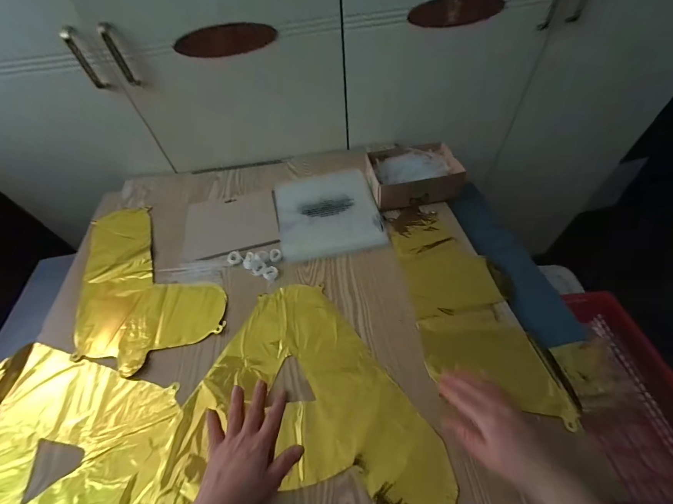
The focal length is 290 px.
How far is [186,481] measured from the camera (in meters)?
0.369

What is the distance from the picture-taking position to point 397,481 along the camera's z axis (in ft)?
1.156

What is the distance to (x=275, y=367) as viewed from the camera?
445mm

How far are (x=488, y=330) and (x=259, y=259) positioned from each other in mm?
414

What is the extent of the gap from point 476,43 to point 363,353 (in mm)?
739

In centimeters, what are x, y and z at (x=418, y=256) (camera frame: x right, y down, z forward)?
(15.5, 0.8, 54.5)

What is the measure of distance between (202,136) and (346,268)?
648 millimetres

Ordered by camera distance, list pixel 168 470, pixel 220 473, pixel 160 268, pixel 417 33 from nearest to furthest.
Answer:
pixel 220 473 → pixel 168 470 → pixel 160 268 → pixel 417 33

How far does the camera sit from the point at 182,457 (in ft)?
1.255

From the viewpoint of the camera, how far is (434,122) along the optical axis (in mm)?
793

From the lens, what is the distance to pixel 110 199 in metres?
0.708

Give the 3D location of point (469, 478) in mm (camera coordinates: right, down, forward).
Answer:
(160, 274, 350)

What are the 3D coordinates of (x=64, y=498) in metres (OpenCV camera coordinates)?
(-0.347, 0.314, 0.369)

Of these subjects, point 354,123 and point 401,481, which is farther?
point 354,123

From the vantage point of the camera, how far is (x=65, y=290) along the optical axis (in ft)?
1.861

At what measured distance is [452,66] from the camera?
0.705 meters

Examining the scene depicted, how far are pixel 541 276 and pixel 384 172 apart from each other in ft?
1.192

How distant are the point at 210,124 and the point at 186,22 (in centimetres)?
23.8

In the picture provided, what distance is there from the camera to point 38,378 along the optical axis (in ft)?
1.524

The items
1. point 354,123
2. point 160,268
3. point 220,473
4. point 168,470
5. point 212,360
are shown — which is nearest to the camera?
point 220,473

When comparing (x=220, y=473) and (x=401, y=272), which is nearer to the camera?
(x=220, y=473)

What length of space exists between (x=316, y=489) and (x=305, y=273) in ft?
1.042

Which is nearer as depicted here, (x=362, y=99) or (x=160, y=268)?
(x=160, y=268)
